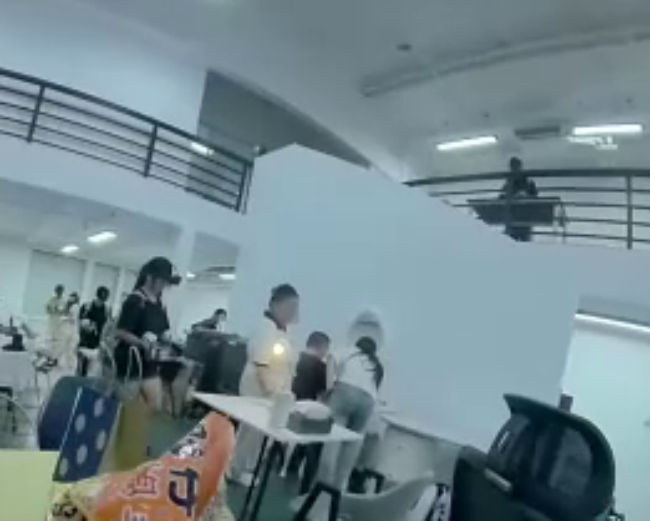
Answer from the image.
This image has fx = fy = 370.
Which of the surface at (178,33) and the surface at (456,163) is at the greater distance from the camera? The surface at (456,163).
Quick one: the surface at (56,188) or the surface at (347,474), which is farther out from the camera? The surface at (56,188).
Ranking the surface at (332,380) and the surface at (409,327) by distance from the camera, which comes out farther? The surface at (409,327).
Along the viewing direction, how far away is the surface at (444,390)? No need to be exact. ~3.3m.
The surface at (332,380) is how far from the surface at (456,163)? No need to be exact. ~7.3m.
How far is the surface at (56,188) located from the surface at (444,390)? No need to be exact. ~4.4m.
